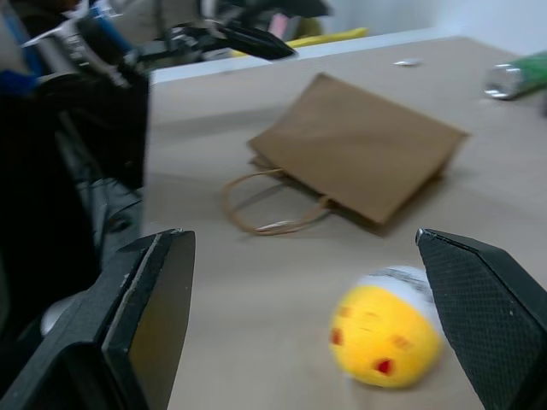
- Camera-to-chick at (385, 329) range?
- The depth is 18.8 cm.
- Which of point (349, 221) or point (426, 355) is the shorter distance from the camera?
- It looks like point (426, 355) is nearer.
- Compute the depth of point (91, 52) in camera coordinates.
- The depth is 34.2 cm.
